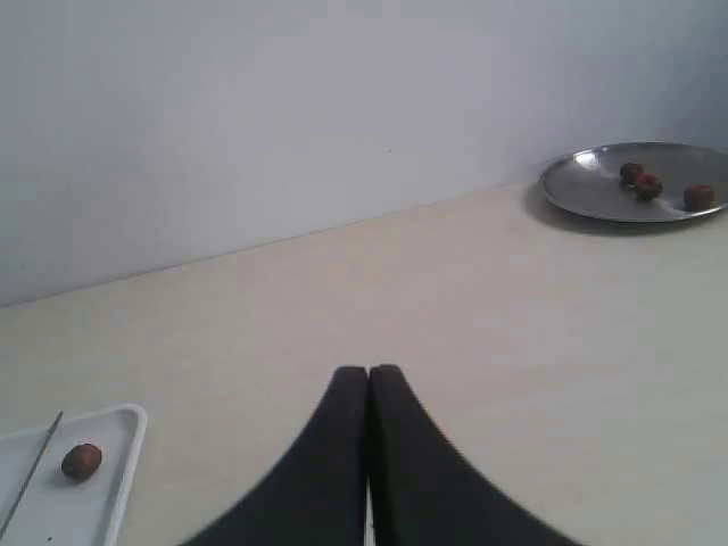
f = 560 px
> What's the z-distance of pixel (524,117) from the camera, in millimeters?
699
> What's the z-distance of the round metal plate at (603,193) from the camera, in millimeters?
661
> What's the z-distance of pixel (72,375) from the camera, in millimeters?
499
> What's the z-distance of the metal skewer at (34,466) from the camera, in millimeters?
401
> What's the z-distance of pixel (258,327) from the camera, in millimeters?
515
